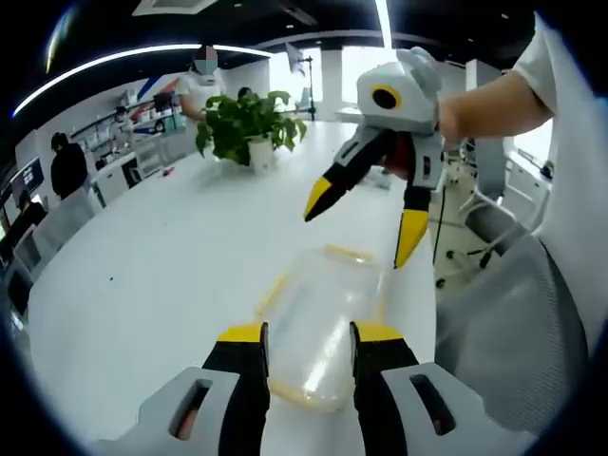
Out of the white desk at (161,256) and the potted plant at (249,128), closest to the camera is the white desk.
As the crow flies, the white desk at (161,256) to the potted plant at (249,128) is 0.441 meters.
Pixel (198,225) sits 0.418 meters from the camera.
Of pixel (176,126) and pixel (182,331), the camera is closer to pixel (182,331).
